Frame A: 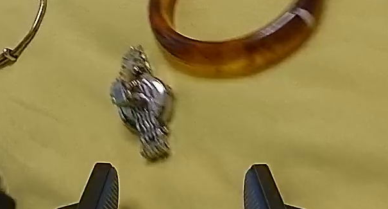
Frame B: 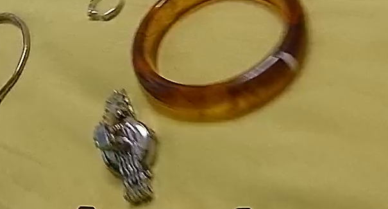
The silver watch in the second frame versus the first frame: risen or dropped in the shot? Dropped.
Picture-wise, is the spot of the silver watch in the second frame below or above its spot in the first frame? Below.
